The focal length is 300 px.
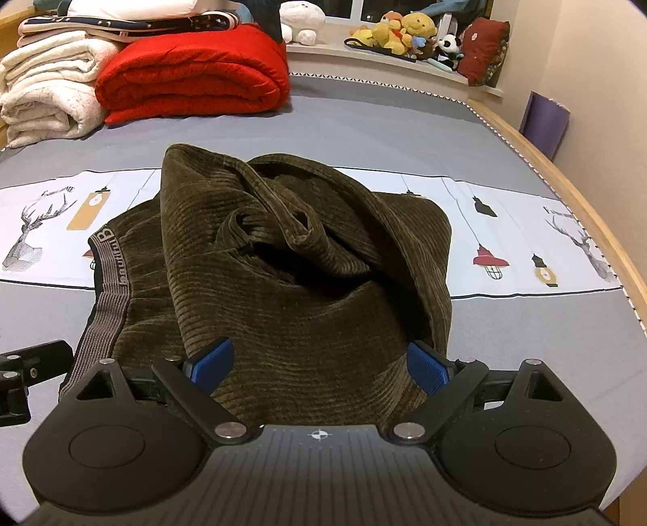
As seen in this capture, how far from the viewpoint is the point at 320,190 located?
359mm

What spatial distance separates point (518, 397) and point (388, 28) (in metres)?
1.59

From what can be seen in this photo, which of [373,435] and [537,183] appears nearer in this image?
[373,435]

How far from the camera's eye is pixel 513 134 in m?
0.86

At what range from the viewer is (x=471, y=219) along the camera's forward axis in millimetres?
520

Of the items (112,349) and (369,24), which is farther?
(369,24)

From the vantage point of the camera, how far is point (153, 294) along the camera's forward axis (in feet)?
1.06

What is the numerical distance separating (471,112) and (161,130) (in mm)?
1215

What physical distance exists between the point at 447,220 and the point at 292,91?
2.753 ft

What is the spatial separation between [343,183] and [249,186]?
123 mm

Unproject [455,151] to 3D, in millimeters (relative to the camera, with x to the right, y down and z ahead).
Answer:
(379, -337, 739)

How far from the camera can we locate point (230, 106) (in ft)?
2.37

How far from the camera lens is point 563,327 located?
363mm

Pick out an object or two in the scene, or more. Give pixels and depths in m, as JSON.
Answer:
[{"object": "olive corduroy pants", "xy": [303, 291], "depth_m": 0.339}]

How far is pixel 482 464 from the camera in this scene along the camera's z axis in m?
0.04

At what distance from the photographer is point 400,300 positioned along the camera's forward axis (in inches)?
13.82

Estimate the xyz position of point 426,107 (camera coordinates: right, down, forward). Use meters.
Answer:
(0.412, -0.637, 0.998)

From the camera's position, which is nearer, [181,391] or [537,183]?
[181,391]
